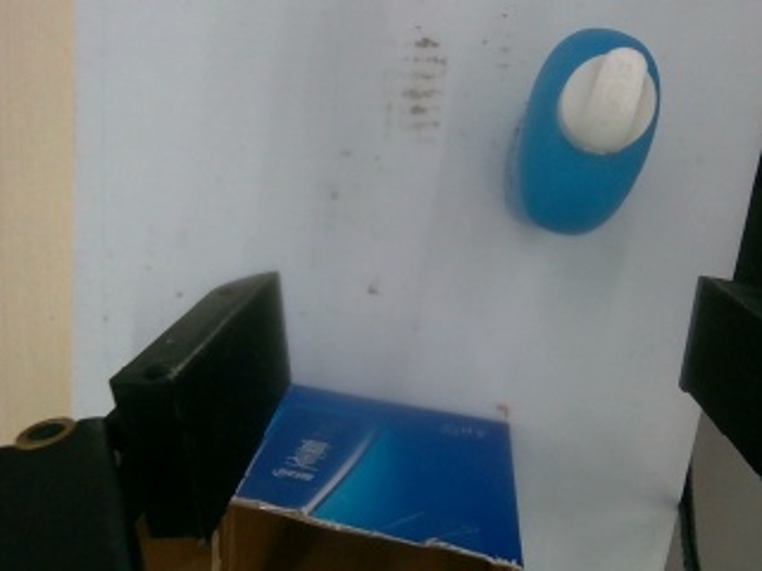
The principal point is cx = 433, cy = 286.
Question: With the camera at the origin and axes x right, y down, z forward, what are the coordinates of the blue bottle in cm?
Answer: 5.4, -5.3, 18.3

